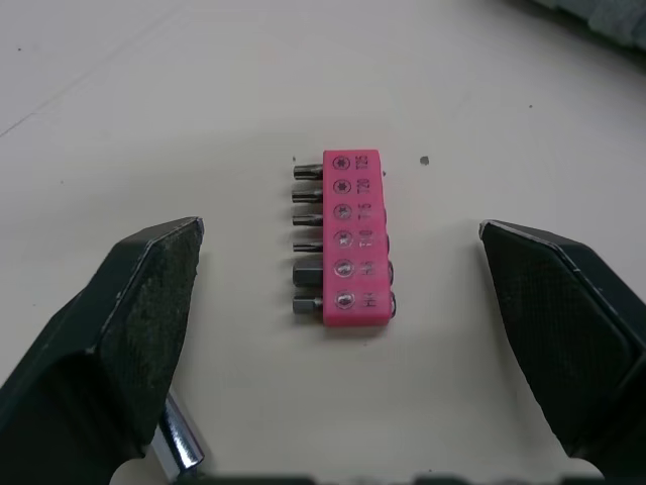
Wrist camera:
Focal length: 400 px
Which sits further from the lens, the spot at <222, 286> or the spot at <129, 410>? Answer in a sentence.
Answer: Of the pair the spot at <129, 410> and the spot at <222, 286>, the one farther out is the spot at <222, 286>.
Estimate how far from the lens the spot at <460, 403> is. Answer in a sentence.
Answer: Looking through the camera, the spot at <460, 403> is about 3.3in away.
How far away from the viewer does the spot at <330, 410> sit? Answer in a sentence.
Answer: The z-distance from the camera to the spot at <330, 410> is 3.4in.
